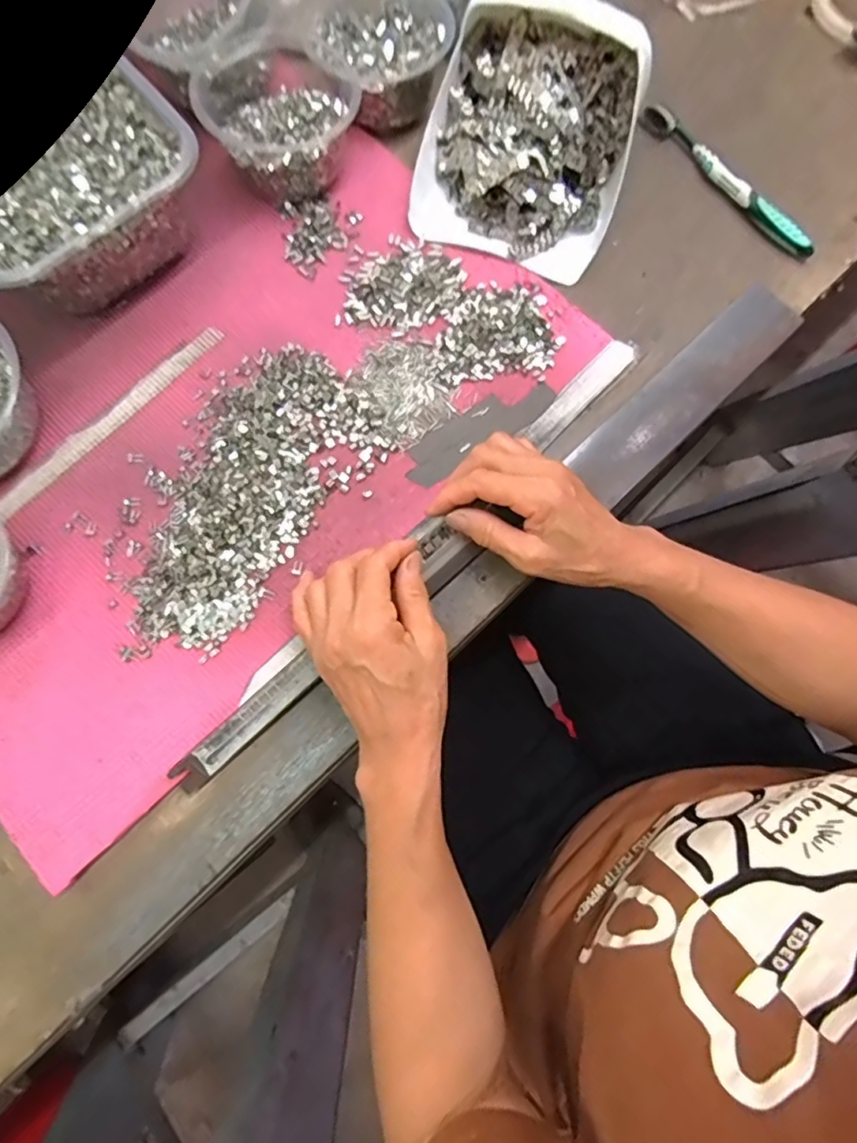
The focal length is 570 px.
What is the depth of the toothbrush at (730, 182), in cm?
46.6
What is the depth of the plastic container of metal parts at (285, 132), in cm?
44.0
